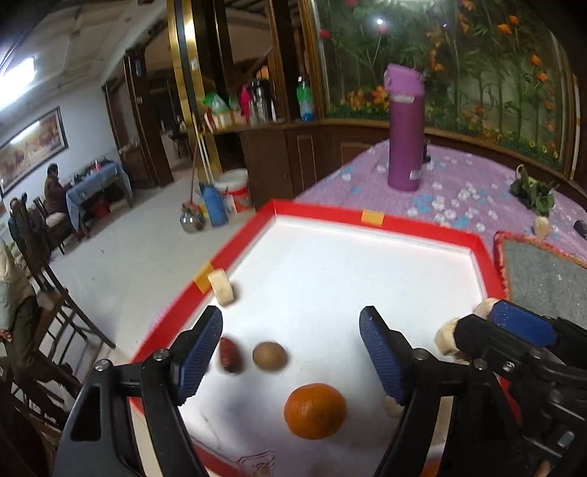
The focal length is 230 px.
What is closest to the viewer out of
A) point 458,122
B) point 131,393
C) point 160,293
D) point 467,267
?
point 131,393

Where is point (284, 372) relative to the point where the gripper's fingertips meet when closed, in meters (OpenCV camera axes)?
(-0.004, 0.050, 0.007)

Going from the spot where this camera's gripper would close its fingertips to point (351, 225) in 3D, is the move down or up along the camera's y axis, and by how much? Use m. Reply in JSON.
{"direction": "up", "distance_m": 0.062}

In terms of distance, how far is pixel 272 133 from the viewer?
1375 mm

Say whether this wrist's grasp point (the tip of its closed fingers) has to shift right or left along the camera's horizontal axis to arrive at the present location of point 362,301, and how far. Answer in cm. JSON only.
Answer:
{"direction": "right", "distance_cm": 6.0}

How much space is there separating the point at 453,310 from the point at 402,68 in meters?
0.344

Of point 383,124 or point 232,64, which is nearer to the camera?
point 383,124

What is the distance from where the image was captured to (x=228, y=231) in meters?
1.774

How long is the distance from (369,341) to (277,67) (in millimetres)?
1696

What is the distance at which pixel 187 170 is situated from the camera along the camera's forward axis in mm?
3475

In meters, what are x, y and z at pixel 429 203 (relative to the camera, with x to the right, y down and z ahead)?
(0.225, -0.073, 0.316)

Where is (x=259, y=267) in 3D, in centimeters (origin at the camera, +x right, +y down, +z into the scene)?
(-3.2, 1.9, 22.5)

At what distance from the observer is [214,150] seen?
6.086 ft

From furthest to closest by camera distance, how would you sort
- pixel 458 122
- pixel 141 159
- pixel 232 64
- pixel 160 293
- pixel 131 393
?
1. pixel 141 159
2. pixel 232 64
3. pixel 160 293
4. pixel 458 122
5. pixel 131 393

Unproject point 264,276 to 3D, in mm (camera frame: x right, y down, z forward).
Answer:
(-25, 26, 215)

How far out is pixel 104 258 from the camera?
5.700 feet

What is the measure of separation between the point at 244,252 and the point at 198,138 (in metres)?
1.955

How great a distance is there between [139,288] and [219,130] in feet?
4.575

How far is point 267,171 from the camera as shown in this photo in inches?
63.36

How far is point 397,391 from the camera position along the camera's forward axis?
0.063 meters

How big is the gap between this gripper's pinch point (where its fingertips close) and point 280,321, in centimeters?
4.8

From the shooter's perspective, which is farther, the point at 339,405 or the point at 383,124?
the point at 383,124

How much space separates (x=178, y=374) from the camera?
0.213 feet

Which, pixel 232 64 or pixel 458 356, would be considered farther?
pixel 232 64

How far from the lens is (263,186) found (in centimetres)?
172.6

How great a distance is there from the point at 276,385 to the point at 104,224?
11.897ft

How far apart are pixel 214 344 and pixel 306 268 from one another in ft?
0.431
